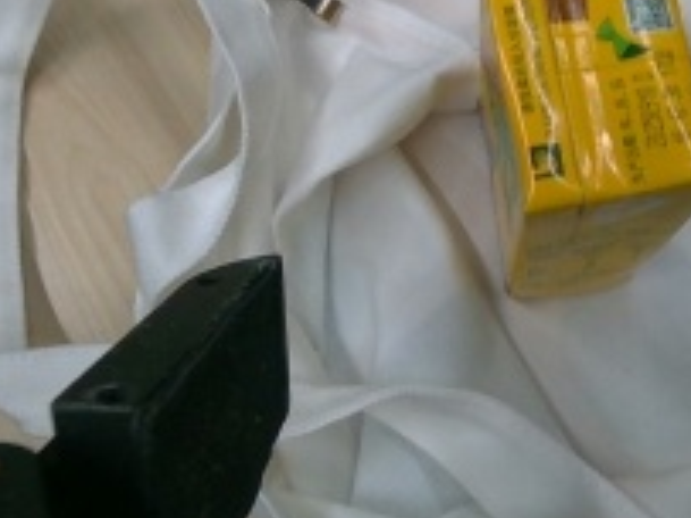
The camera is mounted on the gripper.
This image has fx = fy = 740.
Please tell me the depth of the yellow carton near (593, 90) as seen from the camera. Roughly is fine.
14 cm
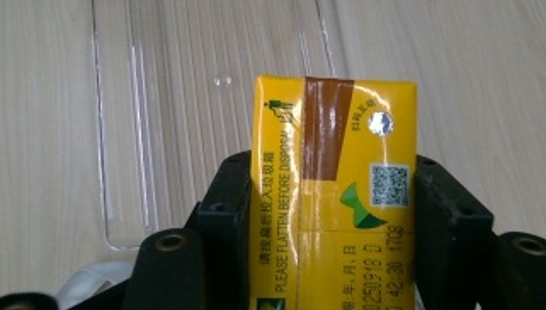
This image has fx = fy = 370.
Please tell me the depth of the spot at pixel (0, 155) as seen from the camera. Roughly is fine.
30 cm
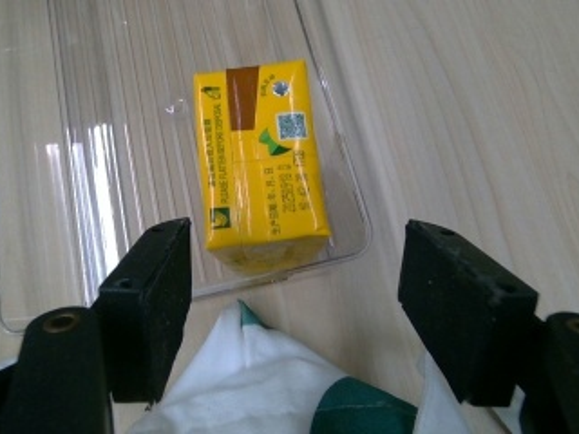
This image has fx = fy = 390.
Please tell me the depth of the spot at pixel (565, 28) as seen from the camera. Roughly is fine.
28 cm
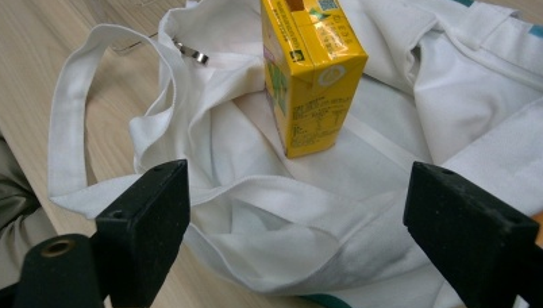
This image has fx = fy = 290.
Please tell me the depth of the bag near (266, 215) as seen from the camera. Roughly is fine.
18 cm
